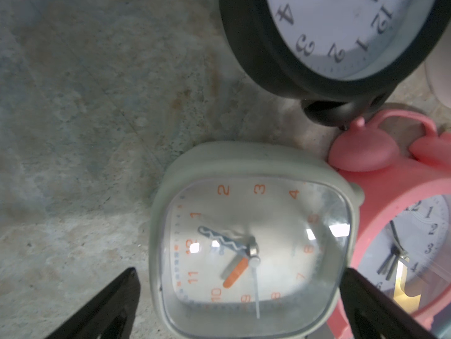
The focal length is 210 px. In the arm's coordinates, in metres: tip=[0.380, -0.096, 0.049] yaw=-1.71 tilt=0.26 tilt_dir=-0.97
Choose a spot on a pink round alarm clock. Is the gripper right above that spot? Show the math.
Pink round alarm clock: at (424, 211)
Spot straight below the gripper: (237, 264)
Error right in the image: about 0.121 m
Error up in the image: about 0.007 m
Image right, in the arm's axes = (cos(yaw), sin(yaw)) = (cos(-1.71), sin(-1.71)) = (-0.139, -0.990)
Image up, in the arm's axes = (-sin(yaw), cos(yaw)) = (0.990, -0.139)
Move = error right * image right + error up * image up = 0.121 * (-0.139, -0.990) + 0.007 * (0.990, -0.139) = (-0.010, -0.121) m
Target = tip + move = (0.380, -0.096) + (-0.010, -0.121) = (0.370, -0.217) m
Distance to move = sqrt((-0.010)^2 + (-0.121)^2) = 0.121 m
Lined up (within 0.02 m)? 0.121 >= 0.02, so no
